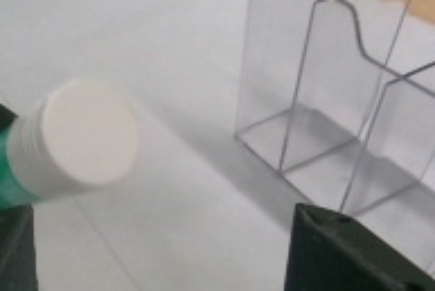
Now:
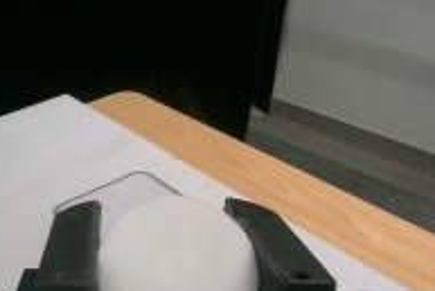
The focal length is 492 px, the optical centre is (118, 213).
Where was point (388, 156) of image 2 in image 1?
out of view
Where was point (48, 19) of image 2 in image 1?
out of view
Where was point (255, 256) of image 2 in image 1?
on the gripper
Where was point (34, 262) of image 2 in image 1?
[180, 71]
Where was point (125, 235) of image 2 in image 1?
moved
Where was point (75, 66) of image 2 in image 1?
out of view
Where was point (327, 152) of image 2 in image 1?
out of view
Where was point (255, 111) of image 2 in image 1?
out of view
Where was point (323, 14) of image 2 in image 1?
out of view
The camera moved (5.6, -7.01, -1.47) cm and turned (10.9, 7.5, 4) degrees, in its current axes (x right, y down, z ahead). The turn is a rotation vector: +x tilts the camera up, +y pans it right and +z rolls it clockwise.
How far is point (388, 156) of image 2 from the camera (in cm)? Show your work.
Same point in image 1: out of view, so can't triangulate
Estimated depth ≈ 165.5 cm
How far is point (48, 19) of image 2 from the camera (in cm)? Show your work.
Same point in image 1: out of view, so can't triangulate
Estimated depth ≈ 98.0 cm
